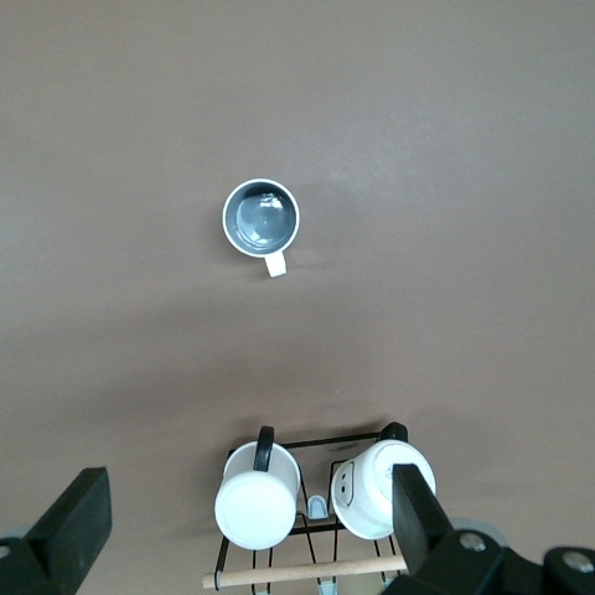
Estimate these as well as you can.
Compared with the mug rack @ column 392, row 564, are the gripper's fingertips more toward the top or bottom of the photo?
top
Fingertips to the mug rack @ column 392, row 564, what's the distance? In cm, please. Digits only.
40.8
